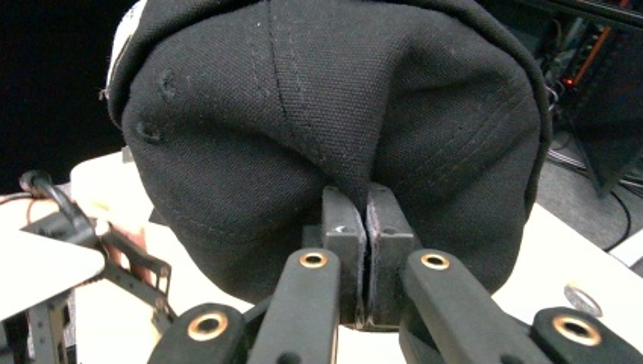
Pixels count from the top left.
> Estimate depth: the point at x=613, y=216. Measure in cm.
127.1
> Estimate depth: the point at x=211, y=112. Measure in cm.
8.7
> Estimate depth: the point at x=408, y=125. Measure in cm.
9.8
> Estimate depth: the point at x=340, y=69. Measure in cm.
8.1
